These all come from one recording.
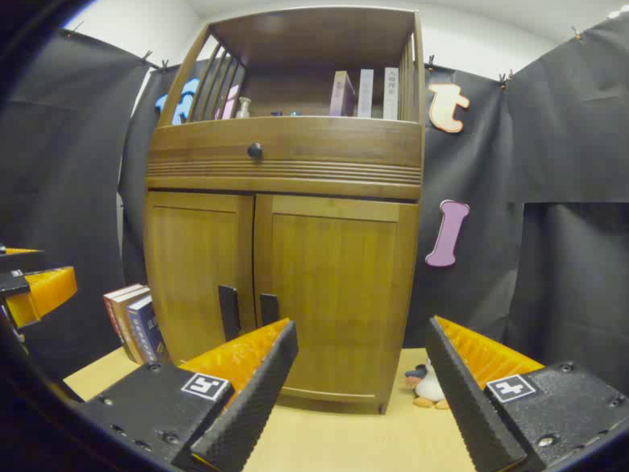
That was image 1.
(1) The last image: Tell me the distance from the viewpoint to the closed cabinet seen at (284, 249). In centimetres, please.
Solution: 45.0 centimetres.
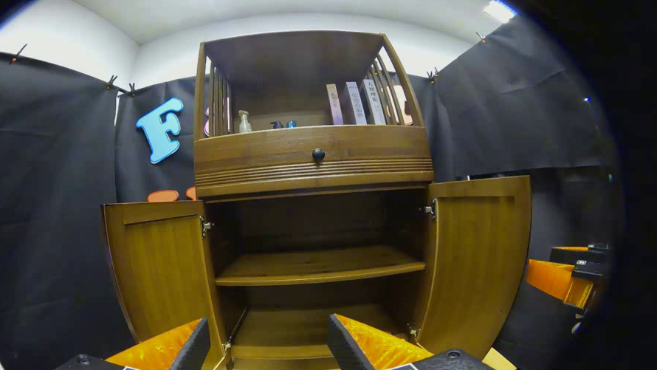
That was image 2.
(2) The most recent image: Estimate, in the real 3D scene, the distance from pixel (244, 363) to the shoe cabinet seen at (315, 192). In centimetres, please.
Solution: 64.6 centimetres.
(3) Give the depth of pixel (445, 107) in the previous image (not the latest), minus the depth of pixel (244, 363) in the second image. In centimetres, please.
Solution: 37.3 centimetres.
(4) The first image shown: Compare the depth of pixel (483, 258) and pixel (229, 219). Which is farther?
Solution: Pixel (483, 258).
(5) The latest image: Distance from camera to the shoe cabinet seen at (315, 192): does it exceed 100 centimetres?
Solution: Nope.
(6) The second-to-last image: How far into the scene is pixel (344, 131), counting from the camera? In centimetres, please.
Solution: 40.8 centimetres.
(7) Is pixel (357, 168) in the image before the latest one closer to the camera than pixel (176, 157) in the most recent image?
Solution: Yep.
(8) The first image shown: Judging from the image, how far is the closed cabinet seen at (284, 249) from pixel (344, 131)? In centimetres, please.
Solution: 25.5 centimetres.
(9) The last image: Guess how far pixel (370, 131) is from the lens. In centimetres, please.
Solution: 53.3 centimetres.
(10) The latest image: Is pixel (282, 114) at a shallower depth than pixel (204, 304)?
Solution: Nope.
